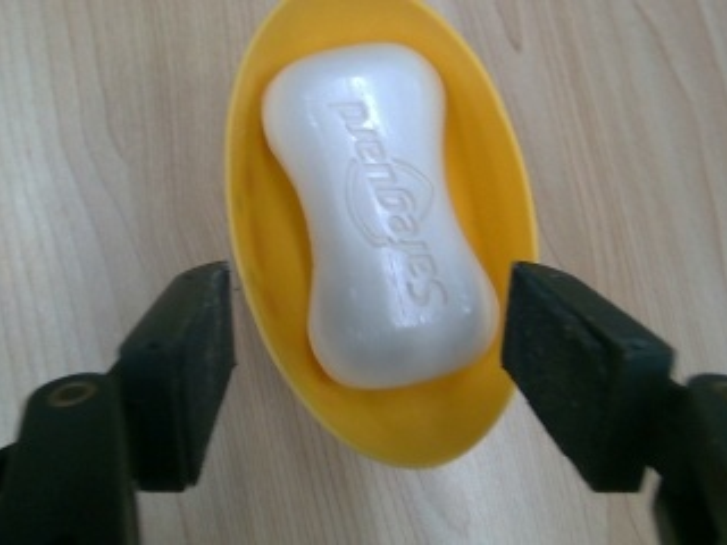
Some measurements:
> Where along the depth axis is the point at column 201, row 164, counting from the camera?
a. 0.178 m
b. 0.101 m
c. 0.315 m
a.
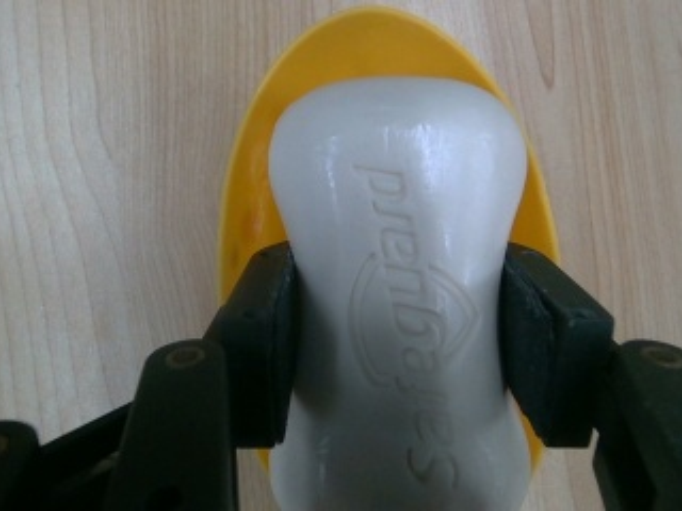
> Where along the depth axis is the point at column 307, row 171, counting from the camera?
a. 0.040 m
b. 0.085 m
b.
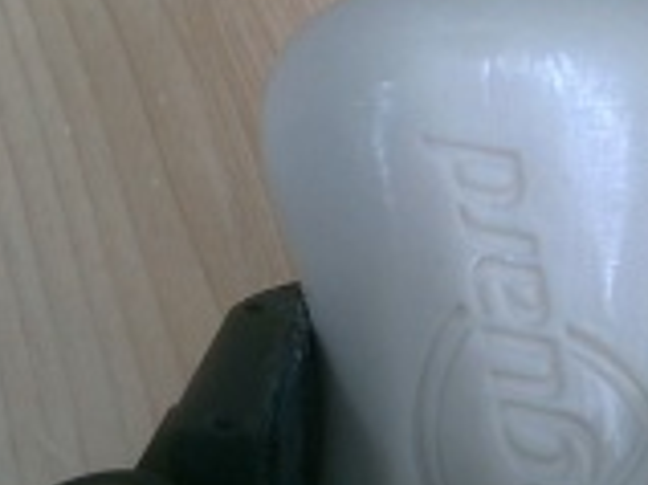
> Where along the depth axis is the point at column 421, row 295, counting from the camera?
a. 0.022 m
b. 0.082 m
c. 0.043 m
b.
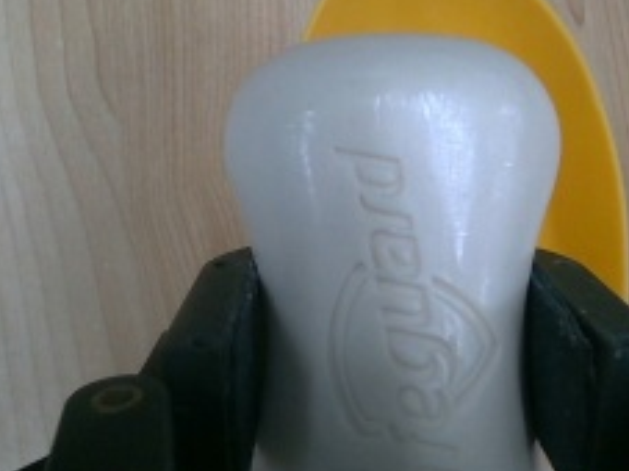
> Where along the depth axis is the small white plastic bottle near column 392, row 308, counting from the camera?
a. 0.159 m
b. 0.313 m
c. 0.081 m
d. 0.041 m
c.
